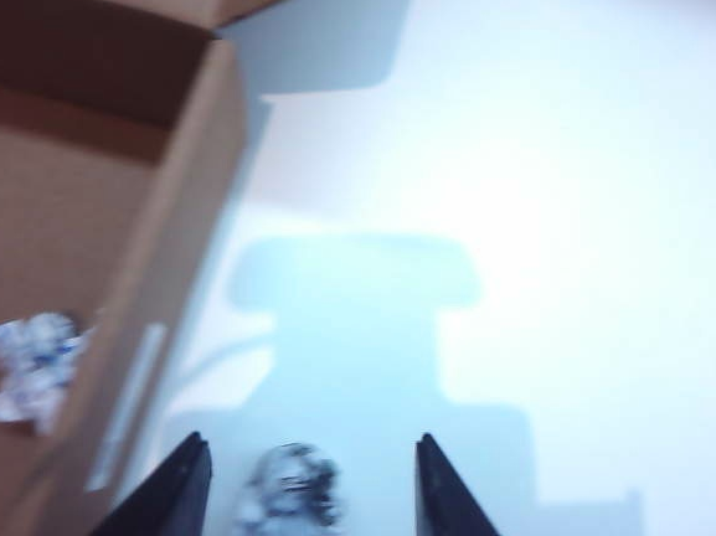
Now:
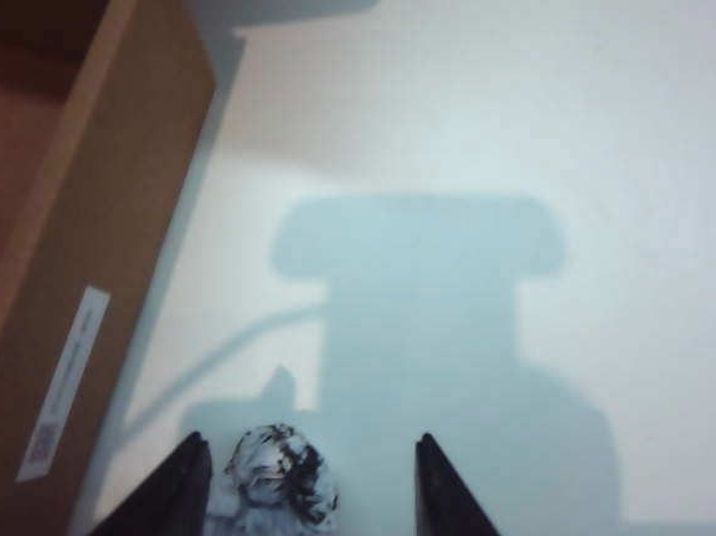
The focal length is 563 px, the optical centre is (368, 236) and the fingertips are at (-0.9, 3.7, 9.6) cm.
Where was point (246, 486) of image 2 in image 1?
[271, 496]
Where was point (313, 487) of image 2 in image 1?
[328, 494]
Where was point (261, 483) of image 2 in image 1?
[285, 492]
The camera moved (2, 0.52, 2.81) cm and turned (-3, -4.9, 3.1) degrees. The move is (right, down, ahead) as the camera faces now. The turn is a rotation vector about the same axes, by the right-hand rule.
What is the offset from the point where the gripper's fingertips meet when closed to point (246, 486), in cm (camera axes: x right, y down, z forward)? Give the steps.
Same point in image 1: (271, 496)
Lens distortion: small
Without the rotation = (271, 496) rotated by (3, 4.9, -3.1) degrees = (334, 462)
Shift in x = 334 - 246 = 88 px
Pixels from centre = 334 - 368 = -34 px
Depth = (focal length · move right - pixels from centre · move ahead) / shift = (563 · 2 - (-34) · 2.81) / 88 = (1126 - (-95.54)) / 88 = 1221.54 / 88 = 13.9 cm
Right of the camera = (x - centre x) · depth / focal length = (246 - 368) · 13.9 / 563 = -3.0 cm
Down from the camera = (y - centre y) · depth / focal length = (486 - 236) · 13.9 / 563 = 6.2 cm
From the fingertips = (right, down, depth) - fingertips = (-3.0, 6.2, 13.9) - (-0.9, 3.7, 9.6) = (-2.1, 2.5, 4.3) cm
Would the fingertips close on that exact spot? no
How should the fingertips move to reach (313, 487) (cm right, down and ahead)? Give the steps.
Same point in image 1: (328, 494)
Lens distortion: small
Without the rotation = (328, 494) rotated by (3, 4.9, -3.1) degrees = (389, 459)
Shift in x = 389 - 313 = 76 px
Pixels from centre = 389 - 368 = 21 px
Depth = (focal length · move right - pixels from centre · move ahead) / shift = (563 · 2 - 21 · 2.81) / 76 = (1126 - 59.01) / 76 = 1066.99 / 76 = 14.0 cm
Right of the camera = (x - centre x) · depth / focal length = (313 - 368) · 14.0 / 563 = -1.4 cm
Down from the camera = (y - centre y) · depth / focal length = (487 - 236) · 14.0 / 563 = 6.2 cm
From the fingertips = (right, down, depth) - fingertips = (-1.4, 6.2, 14.0) - (-0.9, 3.7, 9.6) = (-0.5, 2.5, 4.4) cm
Would the fingertips close on that exact spot? no
